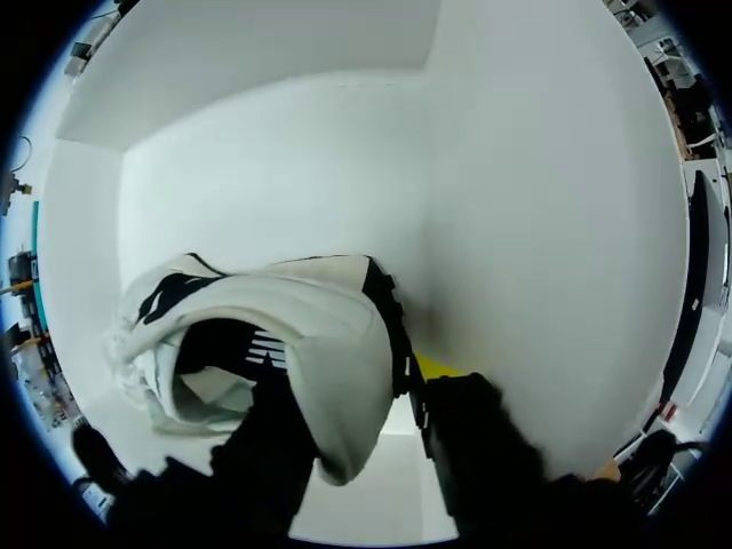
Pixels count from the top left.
Q: Tell me how far into the scene the point at (426,167) sits, measured from the camera. Tell me briefly.
A: Estimated at 14.3 centimetres.
Q: Length of the straight line joining the point at (426,167) and the point at (192,176)? Tell me briefly.
A: Around 19.1 centimetres.
Q: Give the 3D distance separating the point at (237,127) and the point at (212,167). Tell me briefly.
A: 3.8 centimetres or so.
Q: Work out how far the point at (237,127) is from the camera's viewpoint. Tell me briefly.
A: Close to 14.5 centimetres.
Q: For this image, determine the depth of the point at (192,176). Tell me briefly.
A: Looks like 15.3 centimetres.
